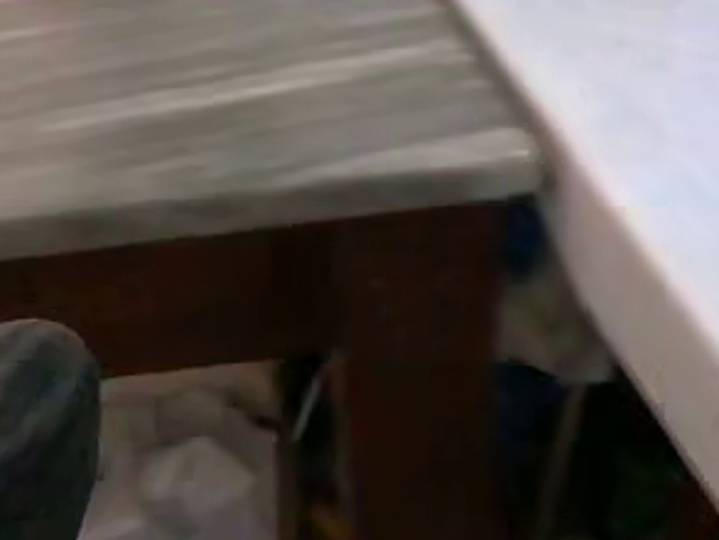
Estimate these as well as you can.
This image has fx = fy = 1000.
From the look of it, the spot at (550,133) is 338 millimeters from the camera.
Relative to the camera, the spot at (317,101) sits at a depth of 356 millimeters.
The actual distance between the spot at (666,62) and the spot at (575,219) is close to 93 millimeters.
The actual distance between the spot at (680,182) and the spot at (550,133) is close to 57 millimeters.
distance from the spot at (317,101) to the spot at (653,273) is roughly 143 millimeters
The distance between the lens and the spot at (653,273) is 266 millimeters.
